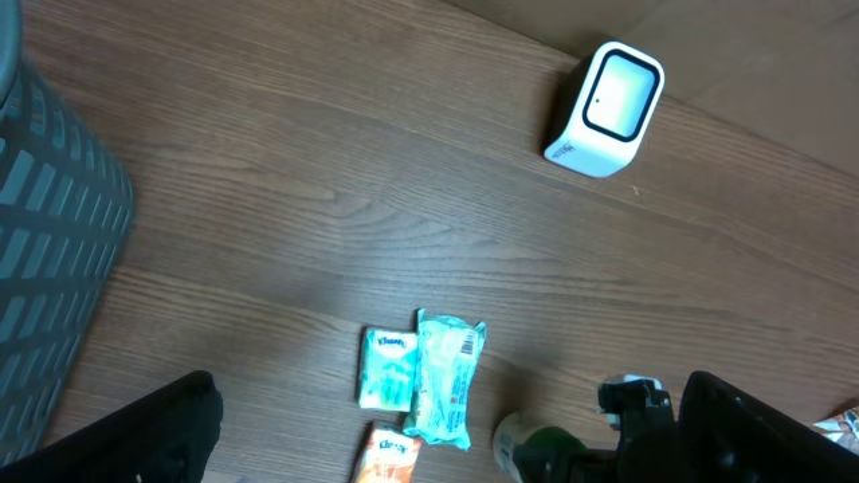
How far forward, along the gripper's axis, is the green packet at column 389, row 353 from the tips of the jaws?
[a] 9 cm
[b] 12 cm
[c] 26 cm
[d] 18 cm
c
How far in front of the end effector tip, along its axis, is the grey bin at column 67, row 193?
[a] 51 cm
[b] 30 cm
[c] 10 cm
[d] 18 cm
d
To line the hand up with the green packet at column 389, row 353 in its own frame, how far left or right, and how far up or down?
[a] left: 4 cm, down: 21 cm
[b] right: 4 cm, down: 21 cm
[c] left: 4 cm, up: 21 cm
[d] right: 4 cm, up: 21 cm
a
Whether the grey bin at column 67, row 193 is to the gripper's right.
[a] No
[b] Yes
a
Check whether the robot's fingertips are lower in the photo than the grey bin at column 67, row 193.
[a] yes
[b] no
a
